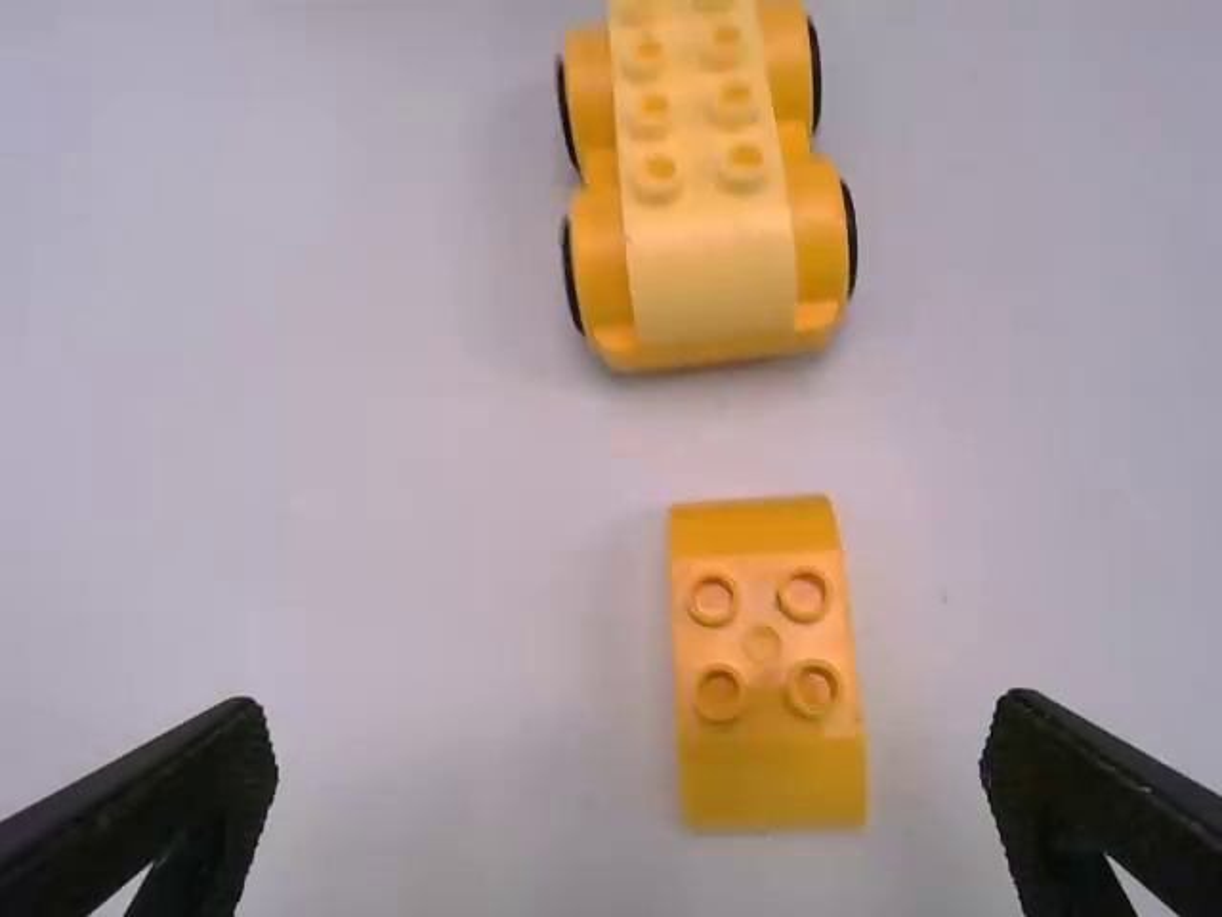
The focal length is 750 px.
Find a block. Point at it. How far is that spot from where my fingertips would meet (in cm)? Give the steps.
Where the fingertips would meet: at (631, 736), depth ≈ 9.5 cm
Block: at (768, 755), depth ≈ 12.3 cm
Forward = object depth − fingertip depth = 12.3 − 9.5 = 2.8 cm
Right of the fingertips ≈ 2.3 cm
Down from the fingertips ≈ 1.4 cm
Distance = √(forward² + right² + down²) = √(2.8² + 2.3² + 1.4²) = 3.9 cm
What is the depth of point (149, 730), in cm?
16.0
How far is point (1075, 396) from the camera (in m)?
0.16
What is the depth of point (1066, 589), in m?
0.15
